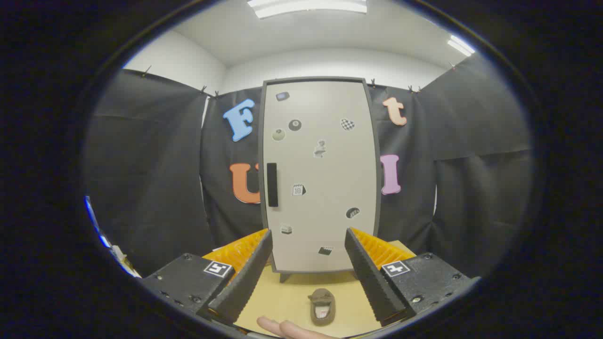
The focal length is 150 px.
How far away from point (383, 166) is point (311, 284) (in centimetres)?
95.1

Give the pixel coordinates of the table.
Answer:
[291, 294]

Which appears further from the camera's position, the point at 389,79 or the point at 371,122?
the point at 389,79

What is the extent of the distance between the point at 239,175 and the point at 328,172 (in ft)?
2.415

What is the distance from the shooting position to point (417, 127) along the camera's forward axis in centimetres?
91.3

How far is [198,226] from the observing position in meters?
0.828

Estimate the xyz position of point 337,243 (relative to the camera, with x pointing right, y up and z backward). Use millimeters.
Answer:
(110, -287, -464)

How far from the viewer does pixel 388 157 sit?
97.5 centimetres

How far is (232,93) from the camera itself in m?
1.073

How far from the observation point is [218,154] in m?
1.014

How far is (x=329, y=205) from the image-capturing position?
46.7 cm

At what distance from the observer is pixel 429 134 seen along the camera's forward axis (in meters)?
0.883

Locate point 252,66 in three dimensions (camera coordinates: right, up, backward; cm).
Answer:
(-70.6, 158.5, -141.5)

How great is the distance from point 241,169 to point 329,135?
73.6 centimetres

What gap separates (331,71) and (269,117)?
124.2 cm

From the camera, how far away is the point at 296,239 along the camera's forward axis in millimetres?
472

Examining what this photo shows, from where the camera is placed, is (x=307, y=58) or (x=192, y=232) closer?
(x=192, y=232)
